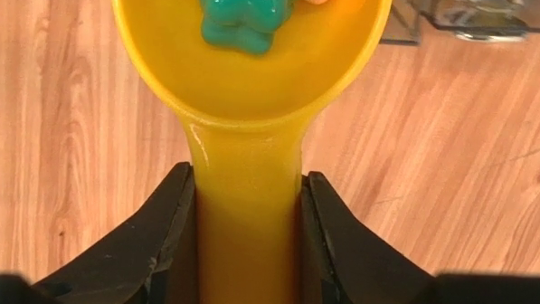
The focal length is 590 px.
what is distance of the scoop seen at [251, 88] to the camera
[A] 0.369 m
[B] 0.199 m
[C] 0.108 m
Answer: [C] 0.108 m
Range to the surface at [189, 178]?
[A] 0.080 m
[B] 0.131 m
Answer: [B] 0.131 m
What distance is the surface at [187, 86] from the camera at?
[A] 0.106 m
[B] 0.203 m
Answer: [A] 0.106 m
